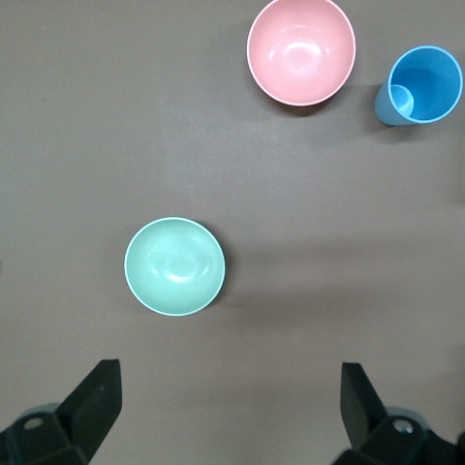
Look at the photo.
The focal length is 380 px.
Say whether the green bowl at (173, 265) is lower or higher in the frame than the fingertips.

higher

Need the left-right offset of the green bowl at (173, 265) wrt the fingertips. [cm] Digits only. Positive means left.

+11.1

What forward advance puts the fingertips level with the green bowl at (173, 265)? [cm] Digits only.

39.0

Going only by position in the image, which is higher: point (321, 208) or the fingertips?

point (321, 208)

